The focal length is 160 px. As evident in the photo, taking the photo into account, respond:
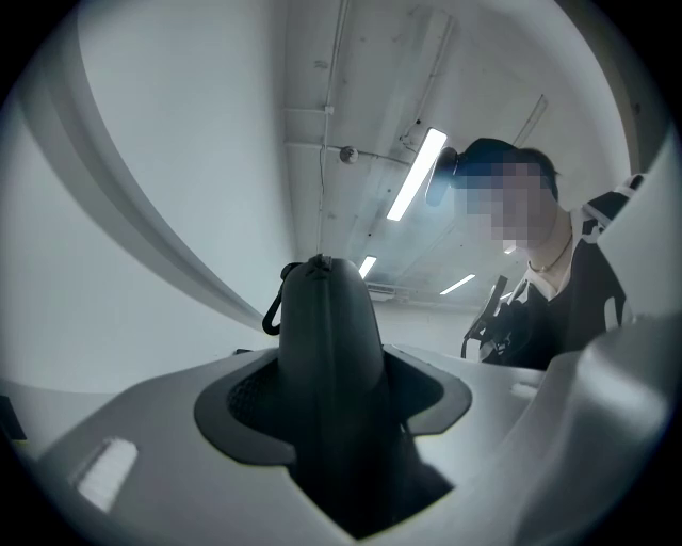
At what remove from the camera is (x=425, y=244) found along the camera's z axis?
2.66 metres

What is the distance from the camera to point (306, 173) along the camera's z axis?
1.79 metres

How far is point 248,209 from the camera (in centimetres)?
107.7

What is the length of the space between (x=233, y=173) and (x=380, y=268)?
10.365ft

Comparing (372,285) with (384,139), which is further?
(372,285)

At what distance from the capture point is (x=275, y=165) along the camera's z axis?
54.49 inches

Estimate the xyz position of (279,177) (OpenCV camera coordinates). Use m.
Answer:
(-0.644, -1.018, 1.572)

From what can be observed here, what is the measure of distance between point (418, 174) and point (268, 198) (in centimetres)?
149.3

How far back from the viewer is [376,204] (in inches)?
83.00

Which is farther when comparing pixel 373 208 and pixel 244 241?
pixel 373 208

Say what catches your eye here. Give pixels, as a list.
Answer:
- case [325,342]

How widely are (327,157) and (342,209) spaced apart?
0.78 m

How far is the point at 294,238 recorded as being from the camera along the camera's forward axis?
2800 millimetres

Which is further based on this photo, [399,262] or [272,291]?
[399,262]

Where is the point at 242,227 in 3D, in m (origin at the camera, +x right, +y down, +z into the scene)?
(-0.688, -0.304, 1.037)

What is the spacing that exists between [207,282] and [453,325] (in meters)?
5.35

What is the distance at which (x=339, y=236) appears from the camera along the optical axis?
2.74 metres

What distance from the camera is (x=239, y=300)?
1.19 m
